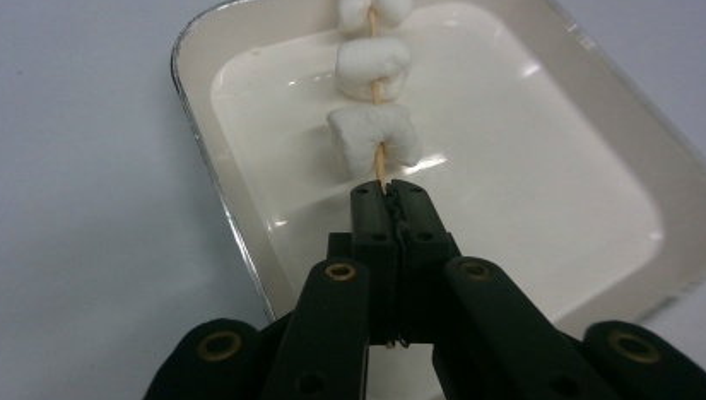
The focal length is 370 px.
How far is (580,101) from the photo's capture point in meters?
0.15

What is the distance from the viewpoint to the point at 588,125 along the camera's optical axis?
148mm

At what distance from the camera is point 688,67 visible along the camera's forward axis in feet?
0.58

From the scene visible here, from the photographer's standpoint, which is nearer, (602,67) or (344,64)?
(344,64)

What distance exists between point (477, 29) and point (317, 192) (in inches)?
4.27

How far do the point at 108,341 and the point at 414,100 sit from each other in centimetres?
12.7

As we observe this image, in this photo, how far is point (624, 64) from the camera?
172mm

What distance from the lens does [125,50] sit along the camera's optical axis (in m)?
0.14

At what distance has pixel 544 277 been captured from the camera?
12.0 centimetres

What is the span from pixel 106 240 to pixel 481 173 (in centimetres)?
12.4

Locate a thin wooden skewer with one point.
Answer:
[378,161]

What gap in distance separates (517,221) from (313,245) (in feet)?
0.23

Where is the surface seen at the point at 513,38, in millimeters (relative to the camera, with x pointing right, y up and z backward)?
(71, 72, -164)

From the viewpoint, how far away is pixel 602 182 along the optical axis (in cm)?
13.9

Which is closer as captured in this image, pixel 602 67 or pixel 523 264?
pixel 523 264

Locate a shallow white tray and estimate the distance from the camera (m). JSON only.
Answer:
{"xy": [188, 98], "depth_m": 0.117}

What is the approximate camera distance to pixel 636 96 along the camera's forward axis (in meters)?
0.14

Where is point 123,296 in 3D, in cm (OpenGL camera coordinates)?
(-6.5, -2.7, -10.3)
